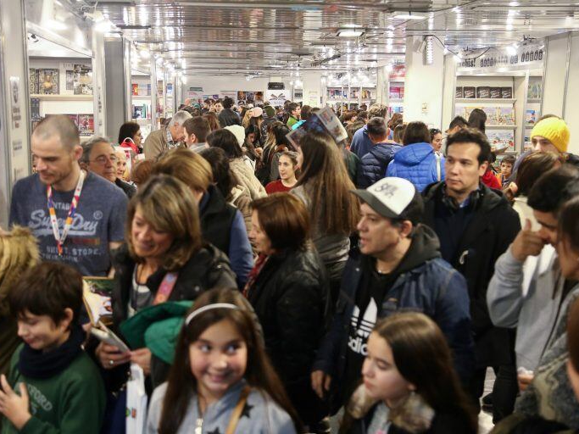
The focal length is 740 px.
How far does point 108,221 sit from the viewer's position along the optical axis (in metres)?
3.27

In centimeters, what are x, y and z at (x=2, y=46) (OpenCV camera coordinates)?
(-203, -121, 523)

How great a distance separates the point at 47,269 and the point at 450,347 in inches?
57.2

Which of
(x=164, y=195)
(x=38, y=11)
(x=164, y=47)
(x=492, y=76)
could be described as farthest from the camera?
(x=164, y=47)

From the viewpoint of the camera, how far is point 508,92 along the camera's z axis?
45.5 feet

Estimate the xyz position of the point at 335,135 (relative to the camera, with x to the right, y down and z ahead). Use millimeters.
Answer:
(347, -620, 5619)

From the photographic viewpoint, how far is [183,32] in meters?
14.0

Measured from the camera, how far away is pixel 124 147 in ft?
24.7

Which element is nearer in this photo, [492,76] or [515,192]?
[515,192]

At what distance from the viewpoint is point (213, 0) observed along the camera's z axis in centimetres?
908

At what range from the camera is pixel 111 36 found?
12.6 meters

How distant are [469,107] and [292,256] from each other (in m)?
11.6

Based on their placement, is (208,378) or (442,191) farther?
(442,191)

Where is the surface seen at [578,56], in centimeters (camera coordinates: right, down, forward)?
(468, -260, 1203)

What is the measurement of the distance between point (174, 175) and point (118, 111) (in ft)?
30.6

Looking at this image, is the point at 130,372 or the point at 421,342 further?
the point at 130,372

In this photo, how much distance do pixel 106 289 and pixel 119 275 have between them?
0.65ft

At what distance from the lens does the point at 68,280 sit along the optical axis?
8.53 feet

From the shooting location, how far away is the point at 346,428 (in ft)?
7.83

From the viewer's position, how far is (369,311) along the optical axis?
2.82 metres

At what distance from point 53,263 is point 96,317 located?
259 mm

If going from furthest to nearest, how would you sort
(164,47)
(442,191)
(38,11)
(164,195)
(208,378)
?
(164,47), (38,11), (442,191), (164,195), (208,378)

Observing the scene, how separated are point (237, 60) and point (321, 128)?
793 inches
